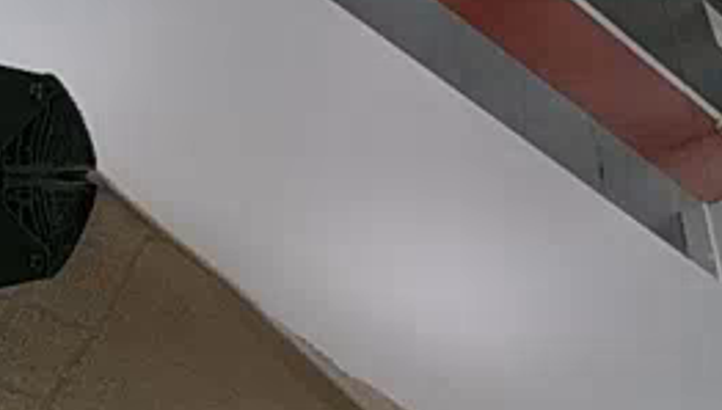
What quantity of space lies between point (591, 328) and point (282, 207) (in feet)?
0.910

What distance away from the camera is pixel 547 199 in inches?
21.06

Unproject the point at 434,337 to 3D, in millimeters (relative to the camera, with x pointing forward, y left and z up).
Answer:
(386, -45, -83)

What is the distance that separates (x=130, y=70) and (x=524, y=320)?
31.8 centimetres

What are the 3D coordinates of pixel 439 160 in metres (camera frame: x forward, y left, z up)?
(0.469, -0.059, 0.034)

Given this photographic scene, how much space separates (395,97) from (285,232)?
172 mm

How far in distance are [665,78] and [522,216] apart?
3.260 meters

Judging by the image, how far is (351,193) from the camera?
0.396 metres

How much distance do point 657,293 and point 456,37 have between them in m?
1.810

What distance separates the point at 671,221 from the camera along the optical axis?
2579 mm

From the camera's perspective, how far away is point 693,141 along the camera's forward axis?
10.205ft

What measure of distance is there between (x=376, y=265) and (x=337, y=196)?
5.0cm

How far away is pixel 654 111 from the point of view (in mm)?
3032

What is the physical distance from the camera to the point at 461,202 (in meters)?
0.463

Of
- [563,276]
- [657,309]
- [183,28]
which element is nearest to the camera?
[183,28]

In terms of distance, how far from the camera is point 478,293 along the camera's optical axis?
43.0 centimetres

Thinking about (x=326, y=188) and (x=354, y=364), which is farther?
(x=326, y=188)

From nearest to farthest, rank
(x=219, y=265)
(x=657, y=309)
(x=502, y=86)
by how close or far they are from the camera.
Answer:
(x=219, y=265) → (x=657, y=309) → (x=502, y=86)

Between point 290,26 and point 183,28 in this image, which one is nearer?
point 183,28

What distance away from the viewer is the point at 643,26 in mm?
3499

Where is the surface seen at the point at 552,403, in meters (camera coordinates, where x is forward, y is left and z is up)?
(0.426, -0.128, -0.134)

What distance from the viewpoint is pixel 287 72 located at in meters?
0.411

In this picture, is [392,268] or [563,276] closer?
[392,268]
